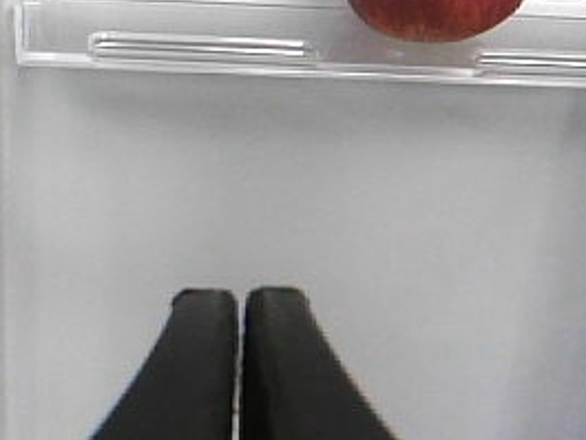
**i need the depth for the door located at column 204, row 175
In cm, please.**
It's about 46.1 cm away.

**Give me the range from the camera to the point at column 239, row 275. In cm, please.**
The depth is 49.1 cm.

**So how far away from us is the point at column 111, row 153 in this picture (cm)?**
Approximately 44.3 cm.

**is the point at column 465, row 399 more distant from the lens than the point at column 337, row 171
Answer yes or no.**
yes

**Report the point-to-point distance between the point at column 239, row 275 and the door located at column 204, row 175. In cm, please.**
That's roughly 5.4 cm.

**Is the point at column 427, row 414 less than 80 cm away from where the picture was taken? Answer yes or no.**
yes

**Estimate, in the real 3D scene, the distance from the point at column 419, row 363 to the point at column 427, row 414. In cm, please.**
Just about 3.2 cm.

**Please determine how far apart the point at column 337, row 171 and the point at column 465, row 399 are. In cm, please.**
It's about 14.4 cm.

